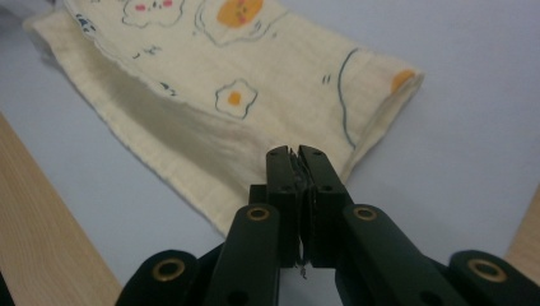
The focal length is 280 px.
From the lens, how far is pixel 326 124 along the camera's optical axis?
14.1cm

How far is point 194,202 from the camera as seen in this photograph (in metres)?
0.13

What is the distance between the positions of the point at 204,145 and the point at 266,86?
2.15 inches

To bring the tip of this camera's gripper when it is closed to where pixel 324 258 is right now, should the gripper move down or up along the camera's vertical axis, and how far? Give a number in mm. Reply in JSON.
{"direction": "down", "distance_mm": 22}

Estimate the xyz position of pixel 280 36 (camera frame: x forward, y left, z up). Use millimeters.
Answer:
(188, -8, 79)

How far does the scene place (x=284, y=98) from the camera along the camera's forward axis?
16.4cm

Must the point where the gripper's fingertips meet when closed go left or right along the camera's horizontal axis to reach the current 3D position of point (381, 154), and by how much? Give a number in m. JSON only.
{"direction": "right", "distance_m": 0.048}

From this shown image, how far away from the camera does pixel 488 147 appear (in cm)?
13.6

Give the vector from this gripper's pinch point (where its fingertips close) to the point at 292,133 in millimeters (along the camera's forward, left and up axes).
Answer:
(34, -3, 17)

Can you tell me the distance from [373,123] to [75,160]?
17.8 centimetres

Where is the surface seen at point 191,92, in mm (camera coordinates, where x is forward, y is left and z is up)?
(180, 51, 39)

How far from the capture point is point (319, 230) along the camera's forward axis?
0.248 ft

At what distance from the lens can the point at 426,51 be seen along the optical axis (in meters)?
0.17

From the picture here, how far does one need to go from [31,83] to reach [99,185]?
131mm

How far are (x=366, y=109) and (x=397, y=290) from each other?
10.5 cm

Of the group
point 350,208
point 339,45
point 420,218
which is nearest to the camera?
point 350,208

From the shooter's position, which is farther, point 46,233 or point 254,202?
point 46,233

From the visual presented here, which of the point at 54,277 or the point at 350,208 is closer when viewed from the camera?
the point at 350,208

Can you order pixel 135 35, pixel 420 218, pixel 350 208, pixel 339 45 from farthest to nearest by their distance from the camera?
pixel 135 35
pixel 339 45
pixel 420 218
pixel 350 208

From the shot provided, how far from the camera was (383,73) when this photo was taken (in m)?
0.15

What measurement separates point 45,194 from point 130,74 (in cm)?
8.9

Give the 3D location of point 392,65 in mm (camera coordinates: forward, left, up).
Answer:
(153, -68, 48)

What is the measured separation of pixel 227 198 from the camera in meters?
0.13

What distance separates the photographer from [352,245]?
0.208 feet

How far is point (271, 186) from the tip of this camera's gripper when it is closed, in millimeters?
34

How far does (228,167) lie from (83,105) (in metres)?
0.14

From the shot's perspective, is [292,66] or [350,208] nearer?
[350,208]
